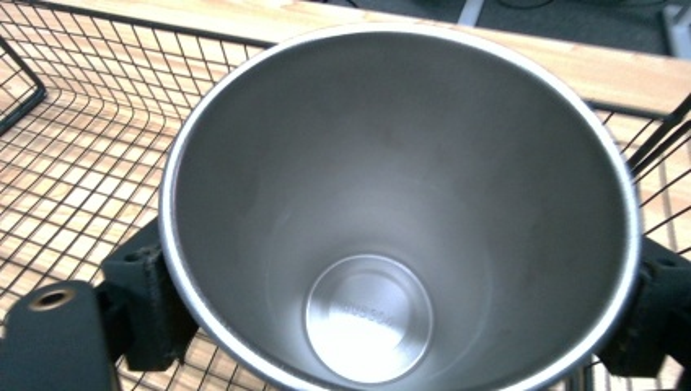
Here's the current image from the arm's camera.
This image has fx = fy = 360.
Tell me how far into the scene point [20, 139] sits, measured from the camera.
235 millimeters
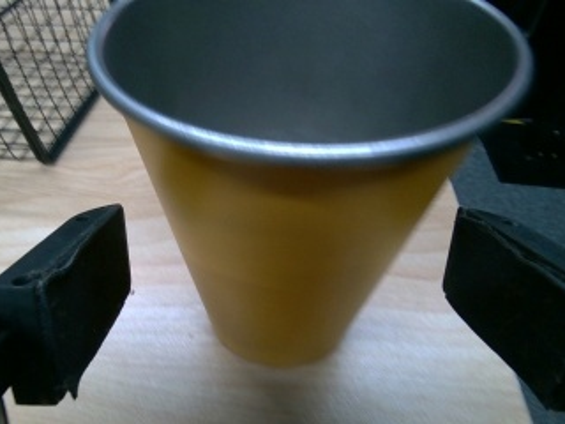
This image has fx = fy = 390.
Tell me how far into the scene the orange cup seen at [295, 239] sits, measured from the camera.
69 millimeters
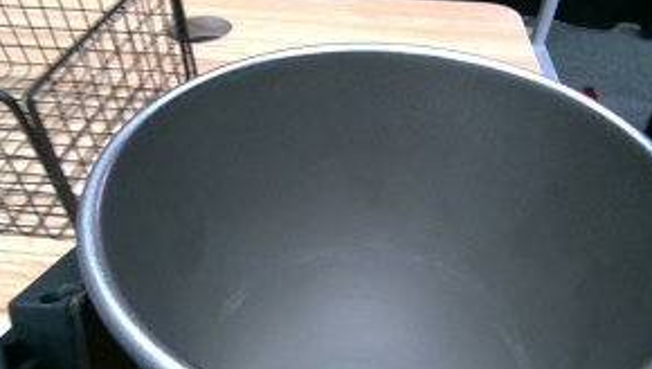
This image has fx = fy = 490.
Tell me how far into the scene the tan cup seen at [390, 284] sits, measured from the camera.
126 millimeters
